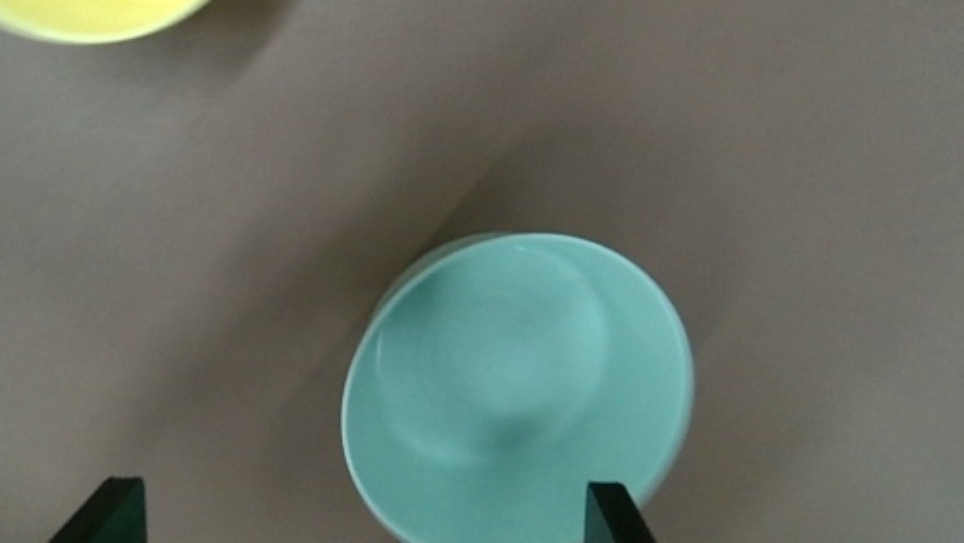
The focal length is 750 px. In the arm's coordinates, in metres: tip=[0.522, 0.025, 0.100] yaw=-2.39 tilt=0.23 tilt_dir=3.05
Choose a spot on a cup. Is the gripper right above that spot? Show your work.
Cup: pixel (522, 366)
Going straight down, the gripper lands at: (341, 319)
Error right in the picture ≈ 0.064 m
Error up in the picture ≈ -0.021 m
Picture right, in the arm's axes = (cos(yaw), sin(yaw)) = (cos(-2.39), sin(-2.39)) = (-0.731, -0.683)
Picture up, in the arm's axes = (-sin(yaw), cos(yaw)) = (0.683, -0.731)
Move = error right × picture right + error up × picture up = 0.064 × (-0.731, -0.683) + (-0.021) × (0.683, -0.731) = (-0.061, -0.028) m
New position = tip + move = (0.522, 0.025) + (-0.061, -0.028) = (0.461, -0.003) m
Distance to move = √((-0.061)² + (-0.028)²) = 0.067 m
Lined up (within 0.02 m)? 0.067 ≥ 0.02, so no
